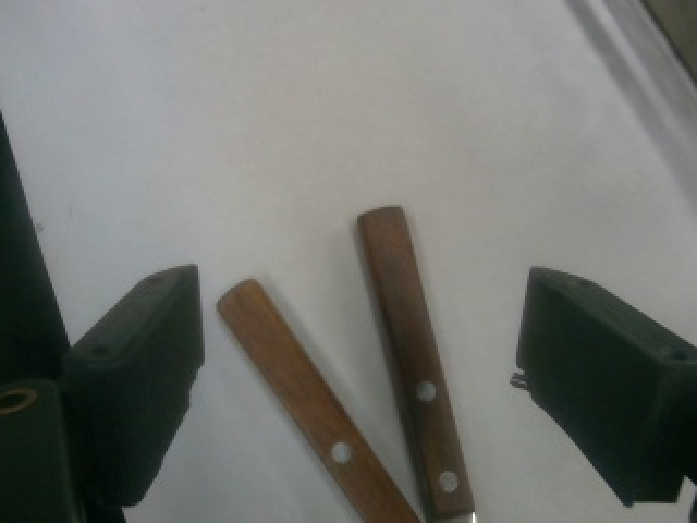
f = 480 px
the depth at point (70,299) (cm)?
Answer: 16.0 cm.
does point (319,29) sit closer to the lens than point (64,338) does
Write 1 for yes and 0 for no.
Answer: 0
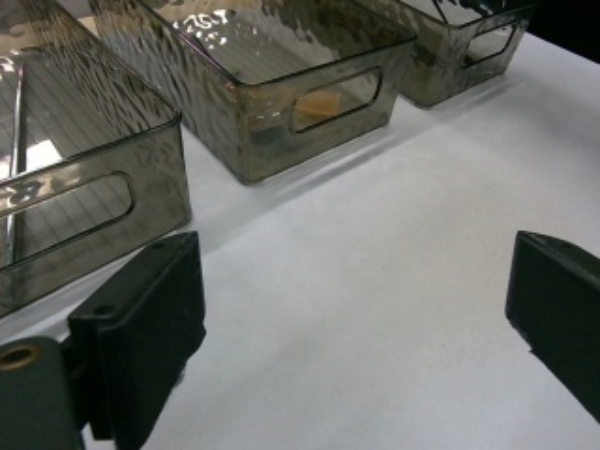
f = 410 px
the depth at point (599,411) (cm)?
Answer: 6.9 cm.
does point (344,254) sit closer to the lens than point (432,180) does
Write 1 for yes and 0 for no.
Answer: 1
